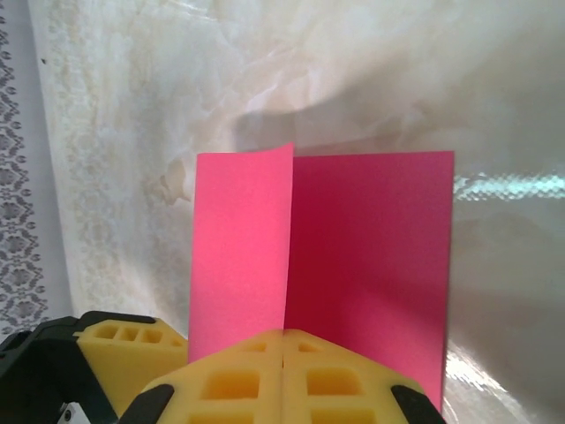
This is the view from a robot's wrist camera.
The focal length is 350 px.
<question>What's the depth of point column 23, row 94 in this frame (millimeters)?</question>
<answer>579</answer>
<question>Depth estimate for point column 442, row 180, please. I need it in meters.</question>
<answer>0.090</answer>
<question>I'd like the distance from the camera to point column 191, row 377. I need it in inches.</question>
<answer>2.6</answer>
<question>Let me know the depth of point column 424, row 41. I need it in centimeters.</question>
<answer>8.9</answer>
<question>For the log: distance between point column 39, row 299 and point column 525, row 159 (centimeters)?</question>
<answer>72.6</answer>
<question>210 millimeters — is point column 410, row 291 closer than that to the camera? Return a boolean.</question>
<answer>True</answer>
